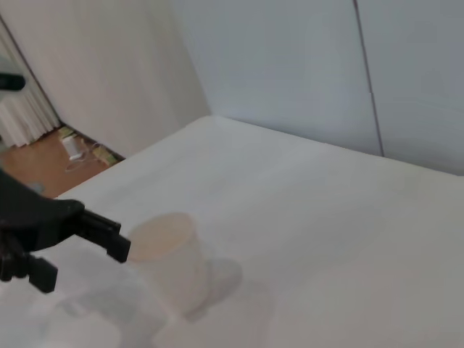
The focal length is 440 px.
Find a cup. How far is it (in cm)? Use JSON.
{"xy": [164, 253], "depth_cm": 38.2}
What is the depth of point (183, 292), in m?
0.40
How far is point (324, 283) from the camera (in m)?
0.39
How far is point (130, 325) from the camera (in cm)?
42.3
